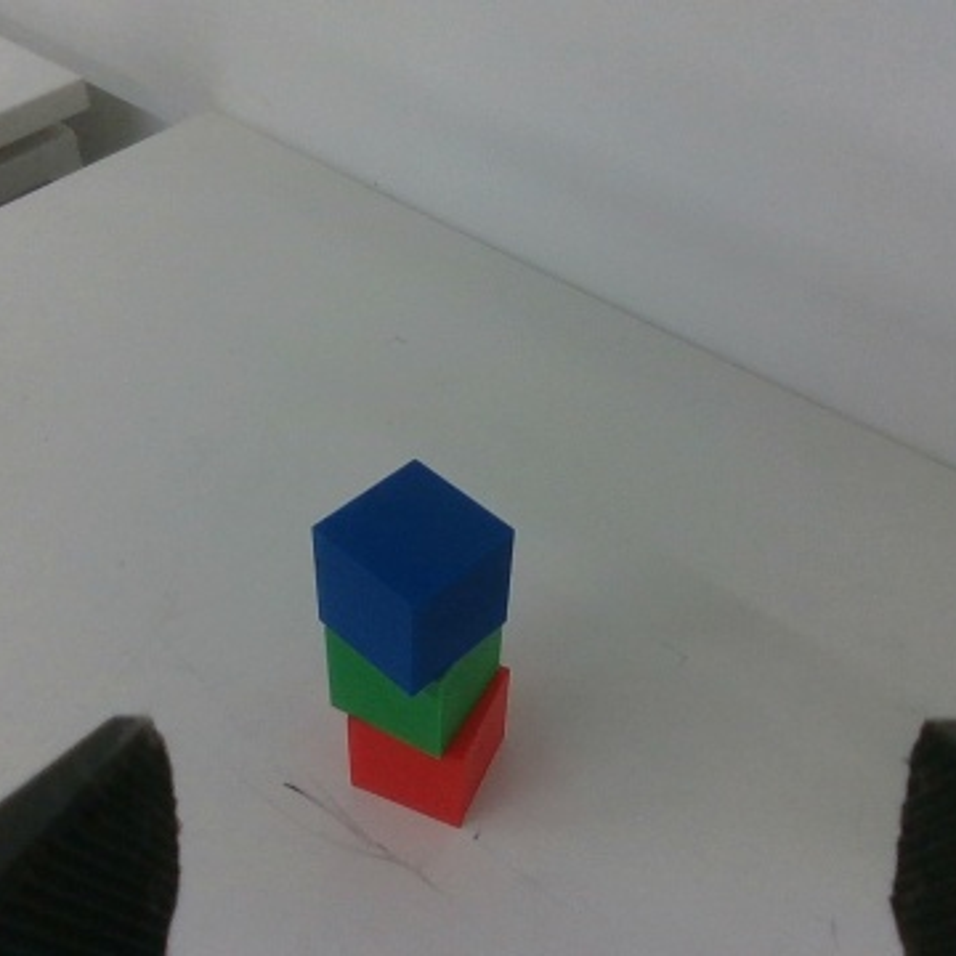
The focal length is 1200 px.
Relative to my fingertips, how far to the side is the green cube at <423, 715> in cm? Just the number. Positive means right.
-2.6
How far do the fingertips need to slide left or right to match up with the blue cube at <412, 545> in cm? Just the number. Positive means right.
-2.8
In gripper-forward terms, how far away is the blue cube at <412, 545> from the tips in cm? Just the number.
25.7
